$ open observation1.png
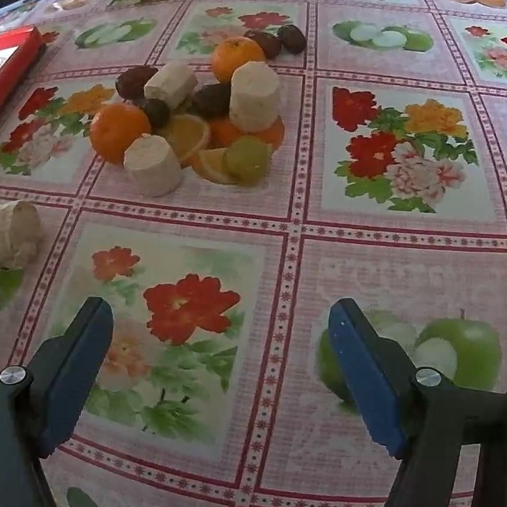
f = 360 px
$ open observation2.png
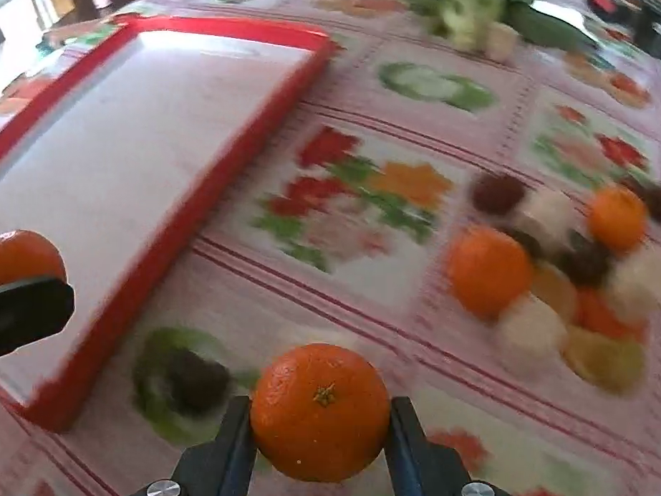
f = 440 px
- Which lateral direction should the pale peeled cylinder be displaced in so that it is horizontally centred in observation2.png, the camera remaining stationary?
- Left.
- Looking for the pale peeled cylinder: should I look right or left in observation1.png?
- Left.
